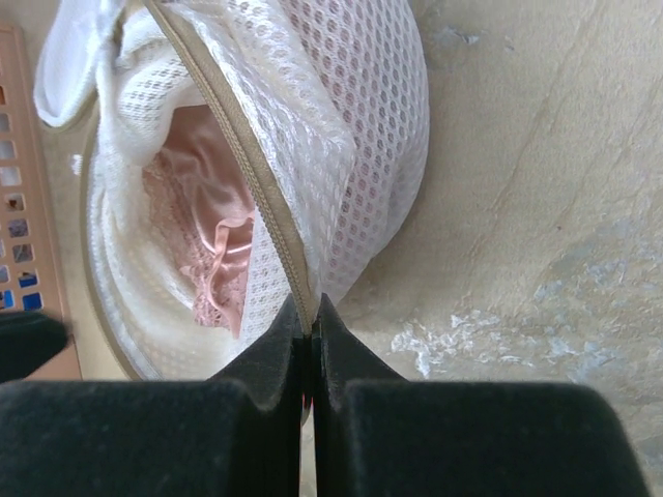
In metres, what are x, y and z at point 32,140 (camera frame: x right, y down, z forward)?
(-0.242, -0.088, 0.350)

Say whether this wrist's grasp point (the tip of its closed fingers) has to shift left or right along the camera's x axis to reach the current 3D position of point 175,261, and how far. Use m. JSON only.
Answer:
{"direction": "left", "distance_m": 0.067}

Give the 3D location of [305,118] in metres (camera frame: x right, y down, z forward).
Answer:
(-0.007, -0.036, 0.123)

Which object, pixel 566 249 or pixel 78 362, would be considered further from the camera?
pixel 78 362

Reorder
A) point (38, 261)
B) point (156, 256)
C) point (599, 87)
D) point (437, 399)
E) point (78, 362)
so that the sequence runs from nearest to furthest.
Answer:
point (437, 399)
point (599, 87)
point (156, 256)
point (38, 261)
point (78, 362)

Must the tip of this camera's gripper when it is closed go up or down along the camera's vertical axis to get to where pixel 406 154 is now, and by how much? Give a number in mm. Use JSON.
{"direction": "up", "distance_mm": 51}

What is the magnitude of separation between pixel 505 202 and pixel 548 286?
0.035 m

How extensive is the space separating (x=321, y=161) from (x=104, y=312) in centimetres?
14.1

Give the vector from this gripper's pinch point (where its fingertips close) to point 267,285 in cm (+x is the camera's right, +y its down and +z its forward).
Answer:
(-1.4, -0.5, 0.5)

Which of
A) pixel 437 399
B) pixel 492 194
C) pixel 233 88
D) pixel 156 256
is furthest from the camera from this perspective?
pixel 156 256

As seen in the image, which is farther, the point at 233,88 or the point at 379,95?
the point at 379,95

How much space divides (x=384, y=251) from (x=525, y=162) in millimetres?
68

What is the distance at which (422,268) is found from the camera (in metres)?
0.193

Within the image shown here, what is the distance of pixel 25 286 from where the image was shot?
353 mm

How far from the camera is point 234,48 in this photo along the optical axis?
120 mm

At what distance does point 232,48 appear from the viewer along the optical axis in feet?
0.389

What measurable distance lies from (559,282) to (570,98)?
0.209 feet

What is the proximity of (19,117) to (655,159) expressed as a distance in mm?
408

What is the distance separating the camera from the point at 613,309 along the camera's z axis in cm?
15.7

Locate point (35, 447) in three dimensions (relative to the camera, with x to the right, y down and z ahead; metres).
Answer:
(-0.021, 0.014, 0.030)

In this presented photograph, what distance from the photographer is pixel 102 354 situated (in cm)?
36.1

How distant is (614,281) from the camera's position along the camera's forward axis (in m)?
0.155

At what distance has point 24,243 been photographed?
13.77 inches

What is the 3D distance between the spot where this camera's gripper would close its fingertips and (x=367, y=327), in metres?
0.072

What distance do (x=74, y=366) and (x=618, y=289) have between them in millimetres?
411

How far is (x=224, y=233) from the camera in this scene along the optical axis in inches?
7.96
